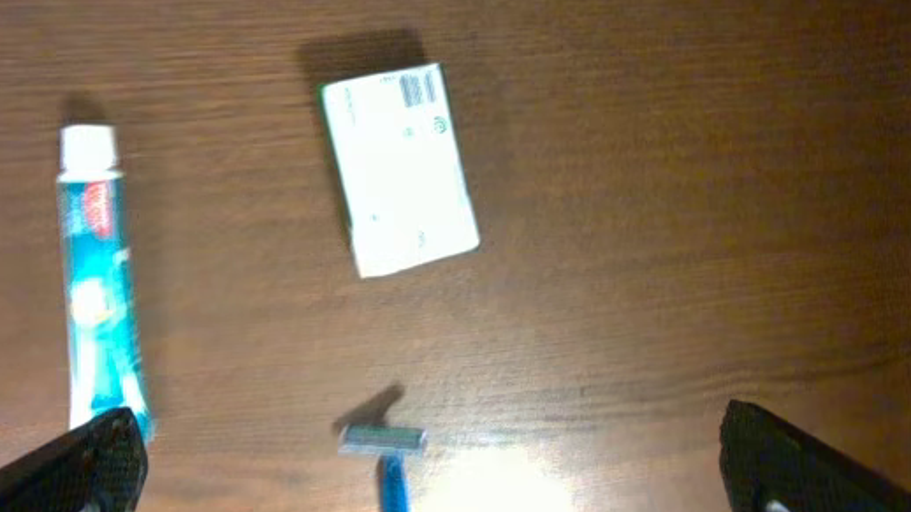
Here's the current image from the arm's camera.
Query: Measure how far the toothpaste tube at (108, 380) is from the gripper's fingertips.
Result: Approximately 21 cm.
